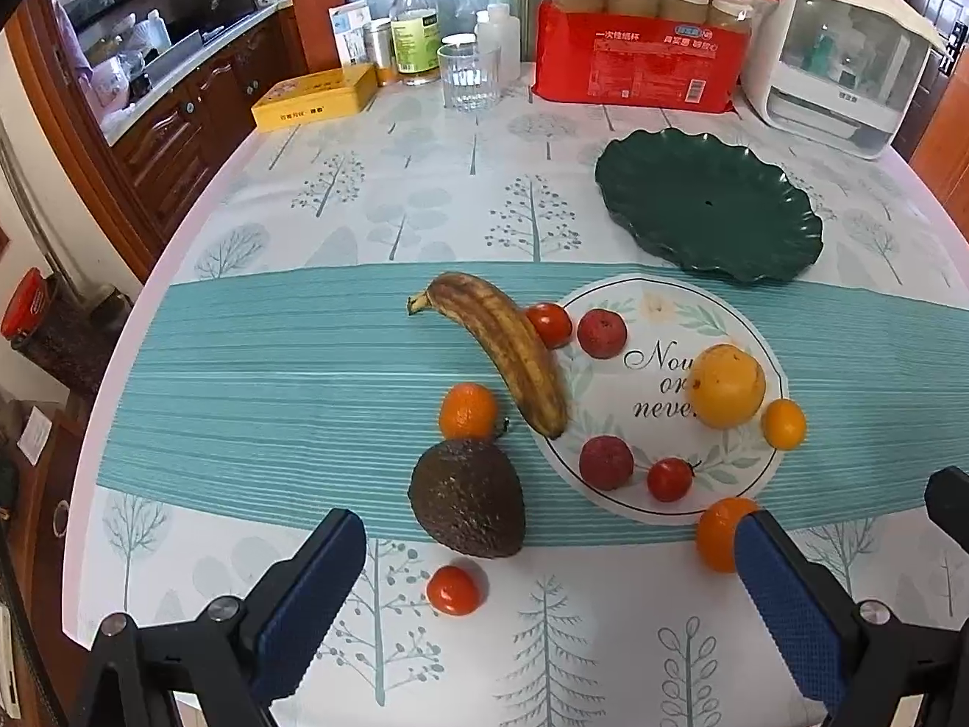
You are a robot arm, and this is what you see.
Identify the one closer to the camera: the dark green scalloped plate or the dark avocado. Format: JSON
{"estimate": "dark avocado"}
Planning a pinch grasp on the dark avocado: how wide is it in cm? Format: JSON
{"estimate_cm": 6.0}
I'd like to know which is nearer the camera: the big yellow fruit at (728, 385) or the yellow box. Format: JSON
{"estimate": "big yellow fruit"}
